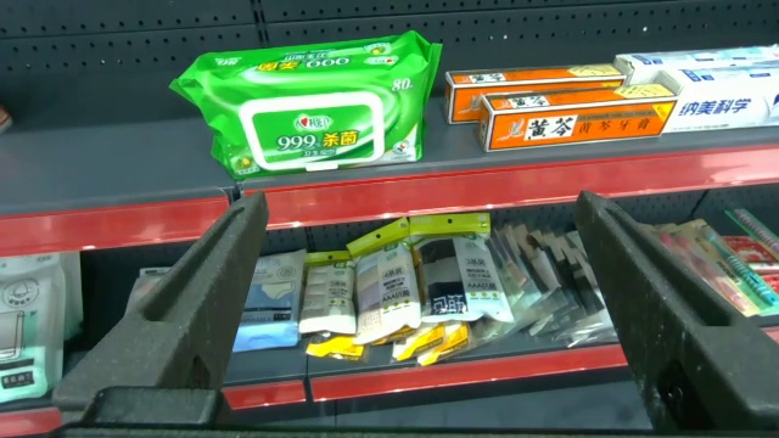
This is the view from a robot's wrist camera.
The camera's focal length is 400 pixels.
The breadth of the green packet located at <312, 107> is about 11 cm.
